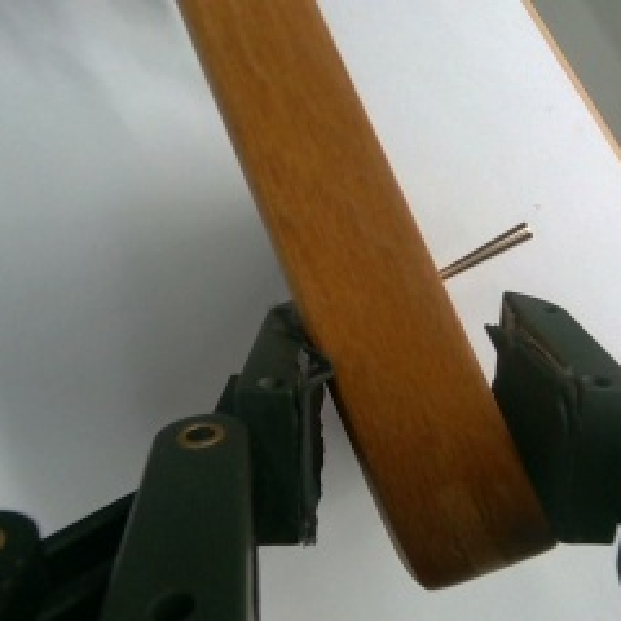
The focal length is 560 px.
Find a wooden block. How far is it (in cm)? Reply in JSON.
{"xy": [360, 283], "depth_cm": 8.9}
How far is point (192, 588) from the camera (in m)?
0.05
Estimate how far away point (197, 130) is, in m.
0.23
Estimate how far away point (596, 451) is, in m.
0.08
